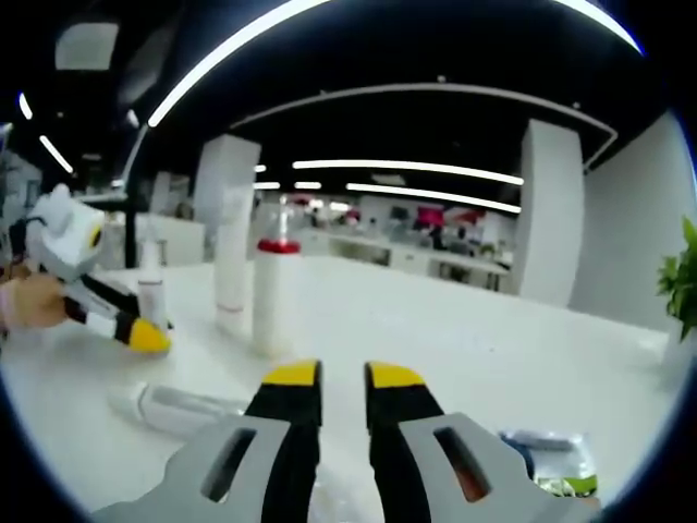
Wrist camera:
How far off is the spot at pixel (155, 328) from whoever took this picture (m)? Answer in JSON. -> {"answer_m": 0.16}
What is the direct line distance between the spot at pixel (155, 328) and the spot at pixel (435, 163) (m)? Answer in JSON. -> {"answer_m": 4.61}
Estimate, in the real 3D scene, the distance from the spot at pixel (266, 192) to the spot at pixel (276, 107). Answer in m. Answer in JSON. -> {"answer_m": 2.33}
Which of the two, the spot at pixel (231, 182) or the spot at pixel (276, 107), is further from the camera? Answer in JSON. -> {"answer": "spot at pixel (231, 182)"}
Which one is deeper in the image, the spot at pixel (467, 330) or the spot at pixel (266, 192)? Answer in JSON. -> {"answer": "spot at pixel (266, 192)"}
